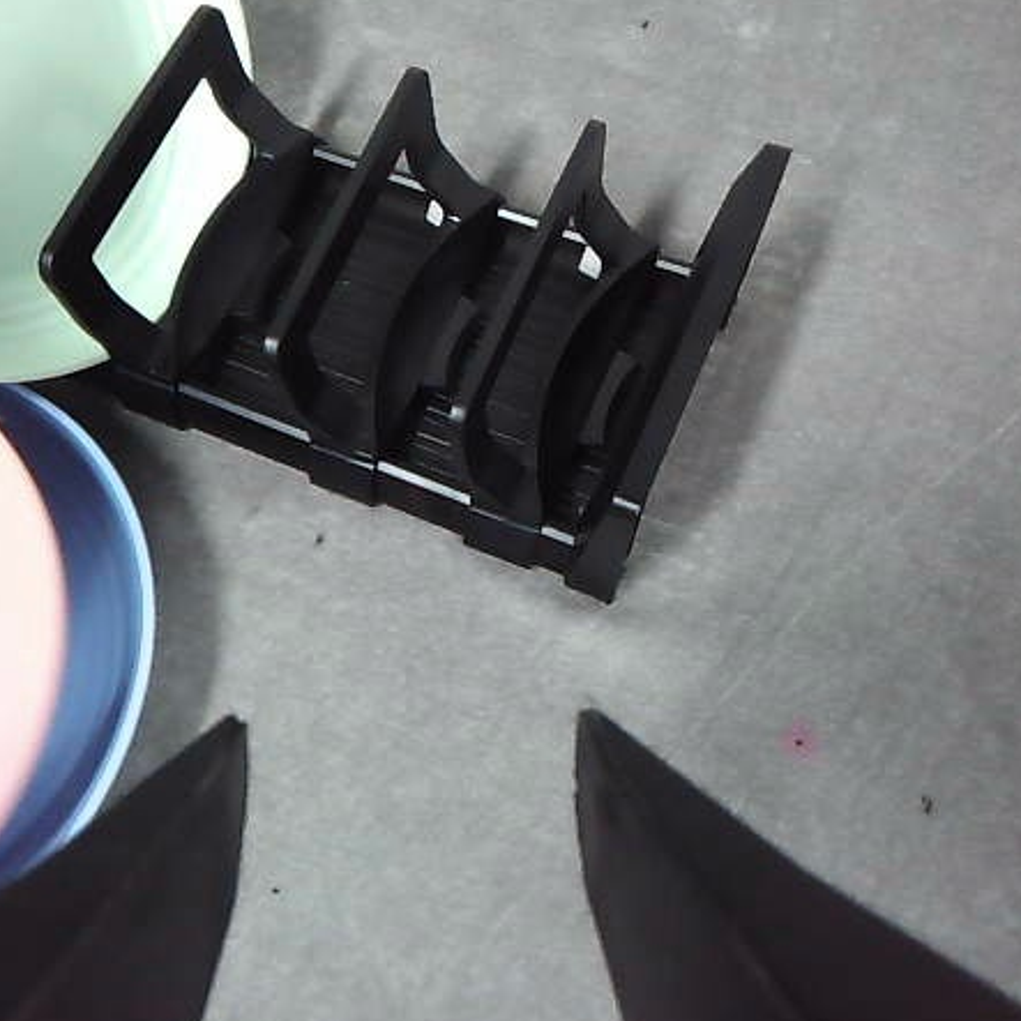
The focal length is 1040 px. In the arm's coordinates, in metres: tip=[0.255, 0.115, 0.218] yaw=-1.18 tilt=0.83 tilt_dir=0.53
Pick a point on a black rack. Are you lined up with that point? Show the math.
Black rack: at (496, 319)
Spot straight below the gripper: (499, 895)
Offset right in the picture ≈ 0.008 m
Offset up in the picture ≈ 0.135 m
Picture right, in the arm's axes = (cos(yaw), sin(yaw)) = (cos(-1.18), sin(-1.18)) = (0.381, -0.925)
Picture up, in the arm's axes = (-sin(yaw), cos(yaw)) = (0.925, 0.381)
Move = offset right × picture right + offset up × picture up = 0.008 × (0.381, -0.925) + 0.135 × (0.925, 0.381) = (0.128, 0.044) m
New position = tip + move = (0.255, 0.115) + (0.128, 0.044) = (0.383, 0.159) m
Distance to move = √(0.128² + 0.044²) = 0.135 m
Lined up (within 0.02 m)? 0.135 ≥ 0.02, so no
